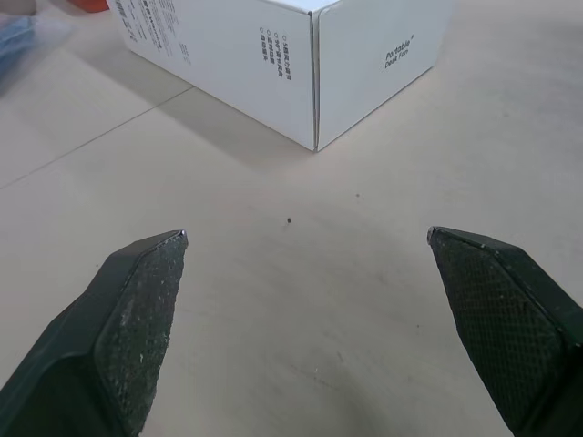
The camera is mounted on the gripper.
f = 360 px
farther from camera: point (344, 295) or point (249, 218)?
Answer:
Farther: point (249, 218)
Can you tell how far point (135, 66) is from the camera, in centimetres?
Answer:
Maybe 32.5 cm.
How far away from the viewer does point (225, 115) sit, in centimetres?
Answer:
It's about 26.1 cm away.
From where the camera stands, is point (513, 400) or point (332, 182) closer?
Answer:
Point (513, 400), by the look of it.
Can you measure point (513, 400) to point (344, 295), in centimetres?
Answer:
The distance is about 9.3 cm.
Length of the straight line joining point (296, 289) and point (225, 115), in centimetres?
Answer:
Approximately 15.4 cm.
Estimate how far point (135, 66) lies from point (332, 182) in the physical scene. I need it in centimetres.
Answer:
Around 23.5 cm, point to point.
